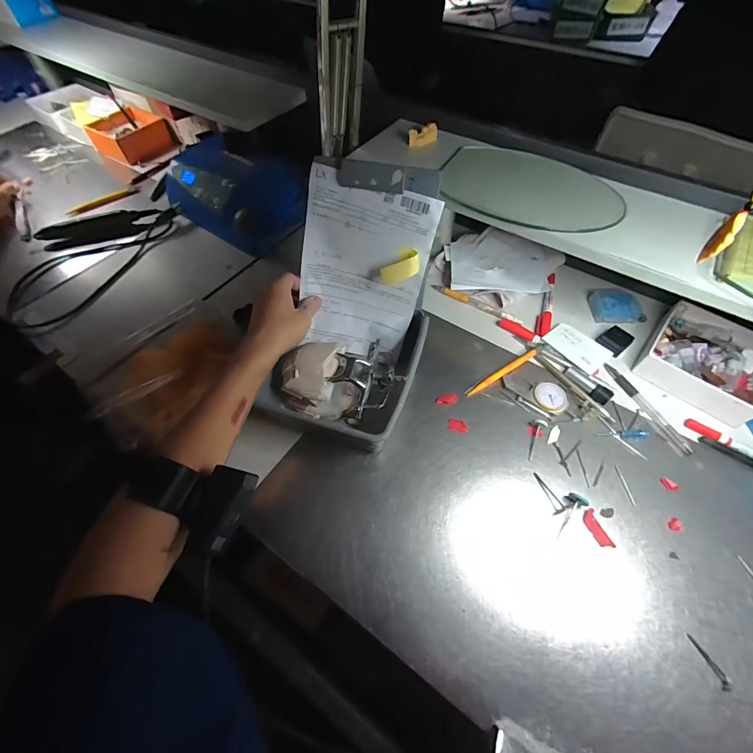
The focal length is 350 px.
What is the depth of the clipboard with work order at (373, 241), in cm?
40.7
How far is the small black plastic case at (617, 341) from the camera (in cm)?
48.1
